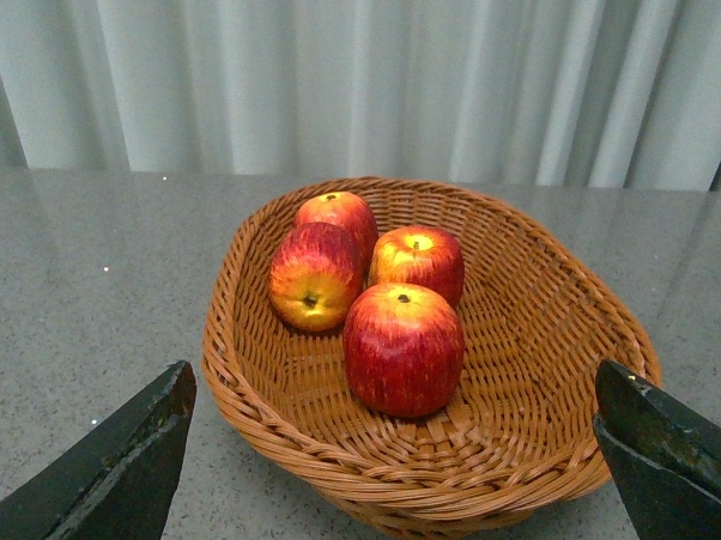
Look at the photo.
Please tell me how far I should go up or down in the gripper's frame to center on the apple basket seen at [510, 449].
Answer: Down: 5.4 inches
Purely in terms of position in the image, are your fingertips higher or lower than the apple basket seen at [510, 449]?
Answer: Higher
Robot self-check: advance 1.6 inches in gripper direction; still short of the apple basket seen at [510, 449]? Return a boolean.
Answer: True
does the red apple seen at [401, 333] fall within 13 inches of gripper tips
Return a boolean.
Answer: True
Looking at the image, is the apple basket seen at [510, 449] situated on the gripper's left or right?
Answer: right
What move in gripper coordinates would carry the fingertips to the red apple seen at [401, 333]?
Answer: Right: 0.8 inches, down: 3.3 inches, forward: 4.7 inches
